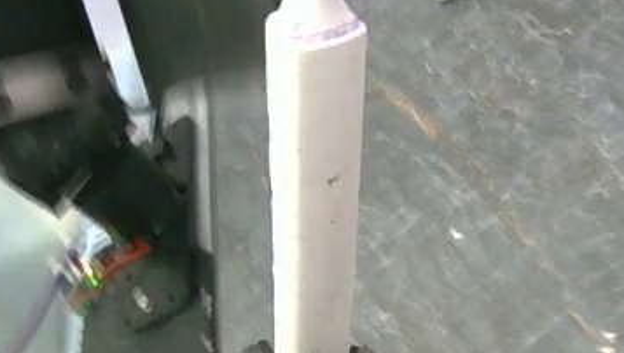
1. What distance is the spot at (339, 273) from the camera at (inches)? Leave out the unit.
4.3
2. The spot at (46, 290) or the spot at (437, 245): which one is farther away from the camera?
spot at (46, 290)
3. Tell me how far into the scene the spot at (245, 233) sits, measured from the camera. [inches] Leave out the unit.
20.1
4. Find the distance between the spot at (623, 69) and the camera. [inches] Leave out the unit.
16.3
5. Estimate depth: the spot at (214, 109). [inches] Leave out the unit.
24.7
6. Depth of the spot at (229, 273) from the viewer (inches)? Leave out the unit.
19.4
